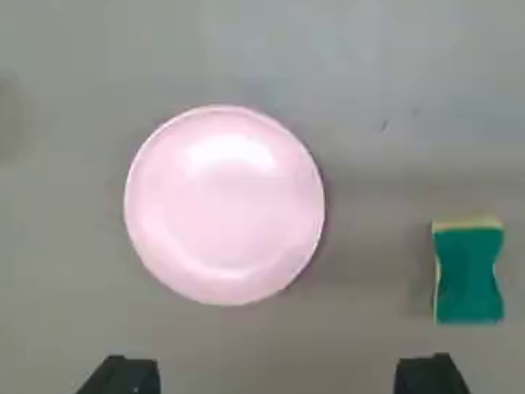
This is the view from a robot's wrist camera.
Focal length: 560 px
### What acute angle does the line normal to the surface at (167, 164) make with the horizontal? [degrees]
70

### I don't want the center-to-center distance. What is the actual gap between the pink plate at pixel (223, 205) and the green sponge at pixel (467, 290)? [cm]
11

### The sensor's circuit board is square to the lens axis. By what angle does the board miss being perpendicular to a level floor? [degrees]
77

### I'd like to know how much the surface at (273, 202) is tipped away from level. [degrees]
5

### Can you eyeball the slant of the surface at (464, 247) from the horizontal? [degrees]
5

